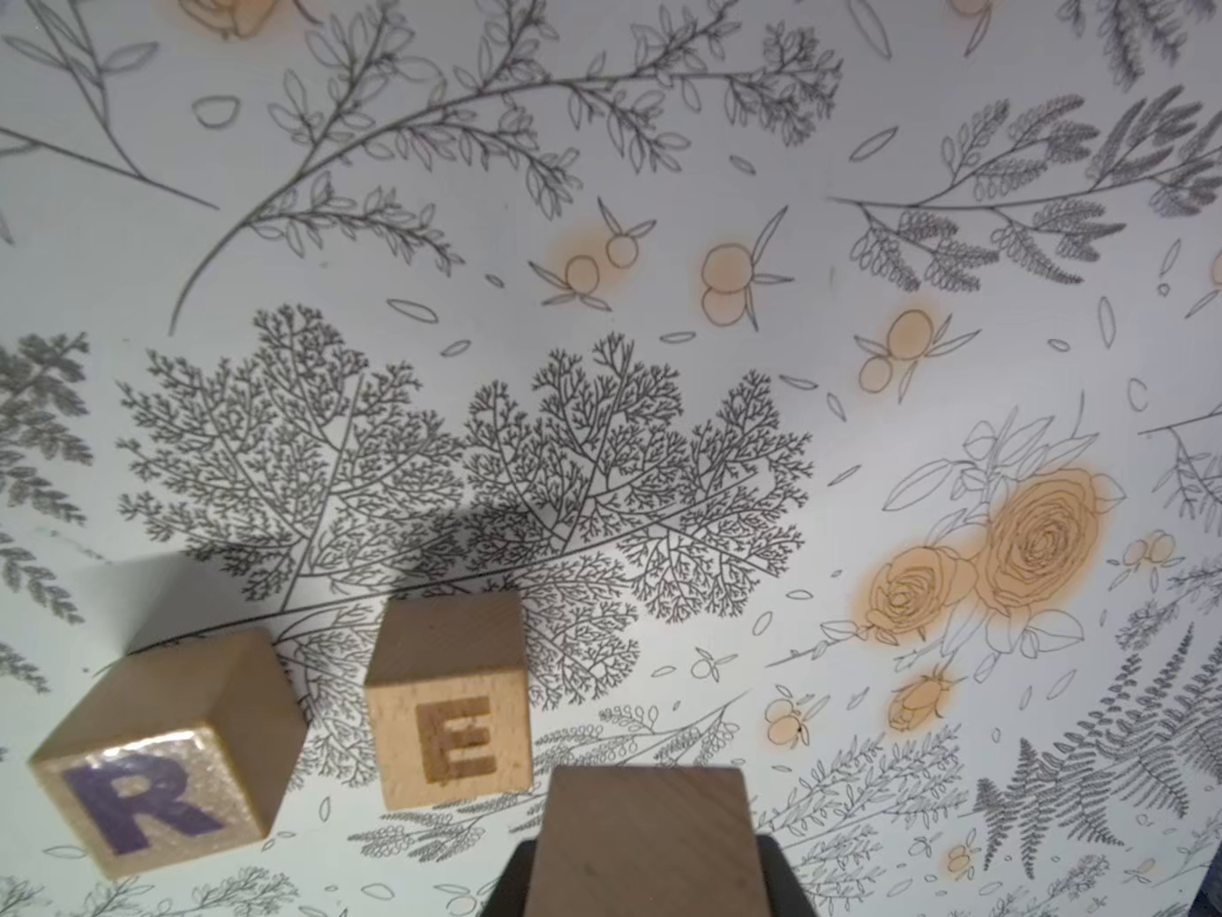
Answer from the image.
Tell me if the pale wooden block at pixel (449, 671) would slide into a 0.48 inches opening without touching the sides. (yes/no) no
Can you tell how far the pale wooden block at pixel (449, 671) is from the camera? ~4.4 inches
